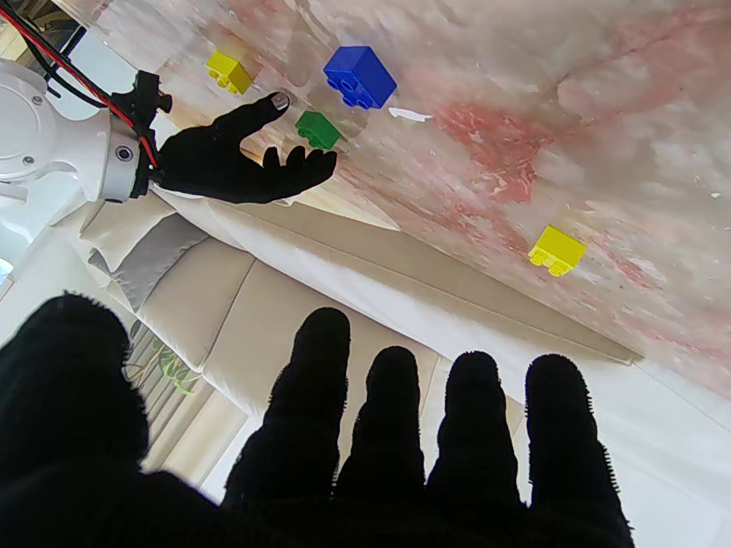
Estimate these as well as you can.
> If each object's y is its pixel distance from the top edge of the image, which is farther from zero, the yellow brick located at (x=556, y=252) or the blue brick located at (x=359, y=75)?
the yellow brick
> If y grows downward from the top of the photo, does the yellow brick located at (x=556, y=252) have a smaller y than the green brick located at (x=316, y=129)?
no
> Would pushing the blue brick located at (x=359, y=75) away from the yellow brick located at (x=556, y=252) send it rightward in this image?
no
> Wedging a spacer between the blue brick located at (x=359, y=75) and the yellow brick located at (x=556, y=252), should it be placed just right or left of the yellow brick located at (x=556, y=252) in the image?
left
